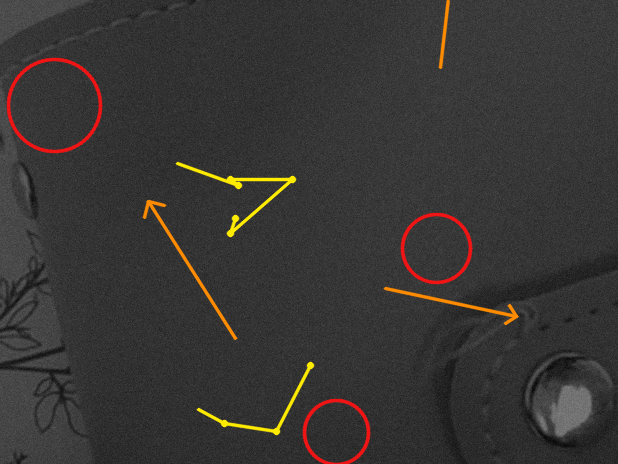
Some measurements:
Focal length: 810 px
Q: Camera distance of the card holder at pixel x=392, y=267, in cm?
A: 7.9
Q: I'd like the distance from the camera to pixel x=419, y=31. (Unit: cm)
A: 8.1
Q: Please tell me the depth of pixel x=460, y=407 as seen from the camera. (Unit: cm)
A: 7.5
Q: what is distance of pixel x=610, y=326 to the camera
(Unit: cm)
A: 7.6
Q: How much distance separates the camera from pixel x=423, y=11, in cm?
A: 8.1
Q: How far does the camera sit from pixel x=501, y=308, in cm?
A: 7.6
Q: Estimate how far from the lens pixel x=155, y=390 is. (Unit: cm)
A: 8.3
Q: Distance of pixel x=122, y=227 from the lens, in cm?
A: 8.3
